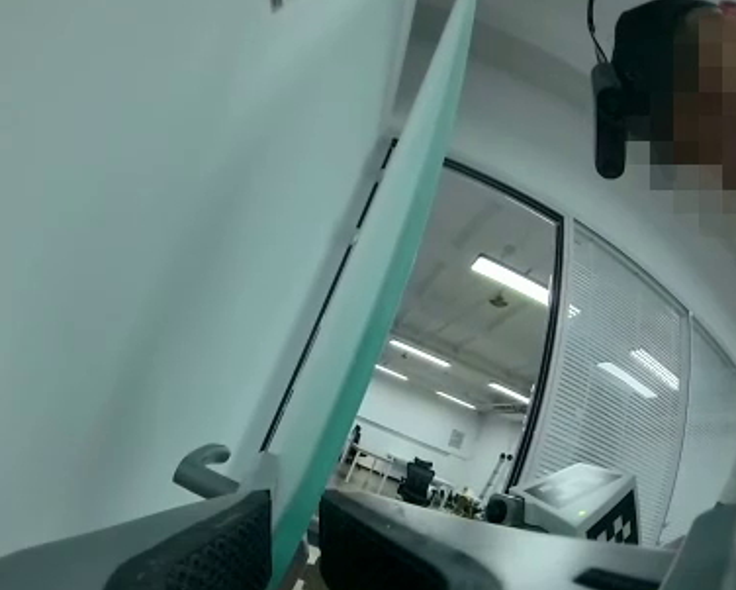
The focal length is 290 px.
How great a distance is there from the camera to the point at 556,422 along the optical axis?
103.6cm

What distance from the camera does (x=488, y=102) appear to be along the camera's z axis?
1568 mm

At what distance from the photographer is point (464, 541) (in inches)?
2.42

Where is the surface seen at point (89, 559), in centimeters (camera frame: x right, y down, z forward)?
(-6.0, 5.9, 3.0)

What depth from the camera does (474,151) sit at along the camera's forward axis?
55.40 inches

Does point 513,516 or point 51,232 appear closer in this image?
point 51,232

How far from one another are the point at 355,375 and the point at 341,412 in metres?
0.015

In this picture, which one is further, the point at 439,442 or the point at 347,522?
the point at 439,442

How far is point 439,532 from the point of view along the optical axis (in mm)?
66

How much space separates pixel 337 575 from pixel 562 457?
1.322 m

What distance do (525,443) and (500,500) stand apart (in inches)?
40.70

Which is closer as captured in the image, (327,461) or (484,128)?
(327,461)

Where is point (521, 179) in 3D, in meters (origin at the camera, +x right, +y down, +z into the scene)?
(0.746, -0.564, 1.412)

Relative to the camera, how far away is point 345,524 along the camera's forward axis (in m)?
0.075

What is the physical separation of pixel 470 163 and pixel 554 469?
4.327 ft

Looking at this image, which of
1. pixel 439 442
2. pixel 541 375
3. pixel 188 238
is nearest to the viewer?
pixel 188 238

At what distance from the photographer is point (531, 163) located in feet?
4.811

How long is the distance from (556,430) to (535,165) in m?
1.234

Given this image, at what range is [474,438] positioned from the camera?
4.448 meters

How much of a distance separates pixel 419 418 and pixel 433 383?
0.593 metres

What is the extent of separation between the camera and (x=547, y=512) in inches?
5.76

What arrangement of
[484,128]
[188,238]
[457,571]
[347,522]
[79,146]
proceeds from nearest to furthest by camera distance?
[457,571]
[347,522]
[79,146]
[188,238]
[484,128]

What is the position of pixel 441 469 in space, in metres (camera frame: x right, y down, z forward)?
(1.266, 2.655, 4.202)
